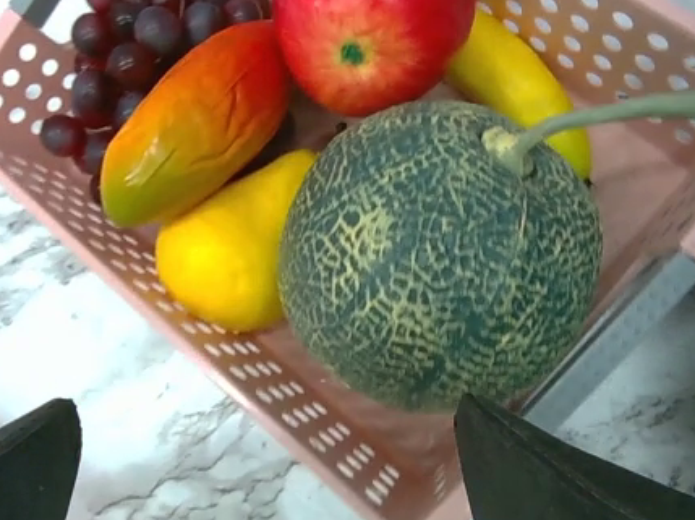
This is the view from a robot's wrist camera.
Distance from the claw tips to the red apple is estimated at 15.3 centimetres.
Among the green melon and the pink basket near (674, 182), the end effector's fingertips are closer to the green melon.
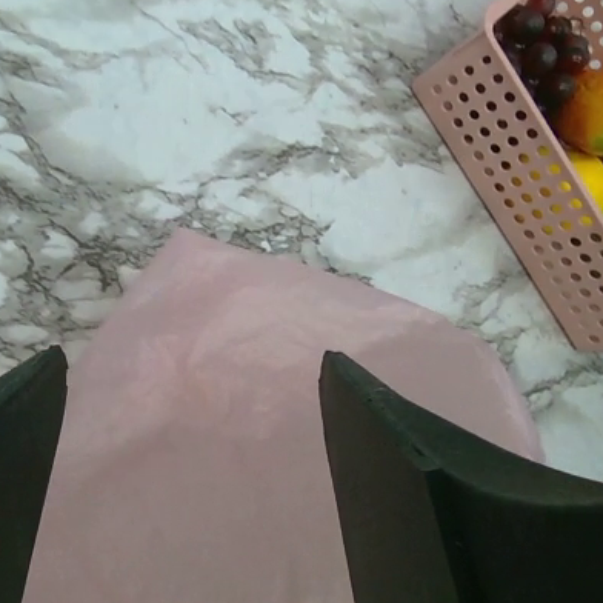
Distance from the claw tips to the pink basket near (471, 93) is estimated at 37.0 centimetres.
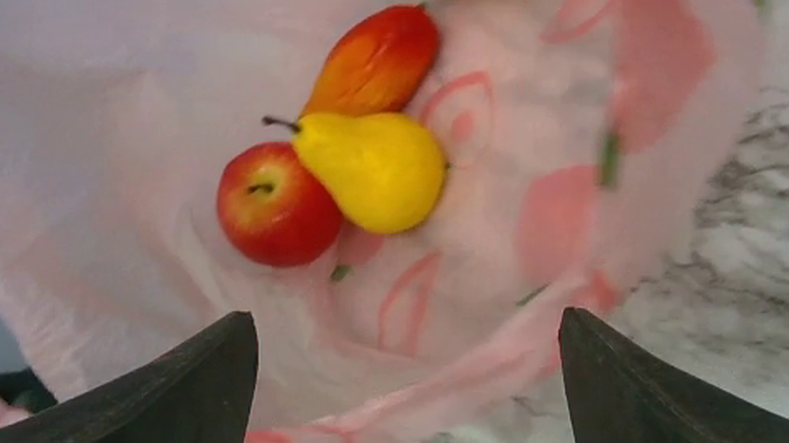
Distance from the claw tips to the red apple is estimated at 24.3 centimetres.
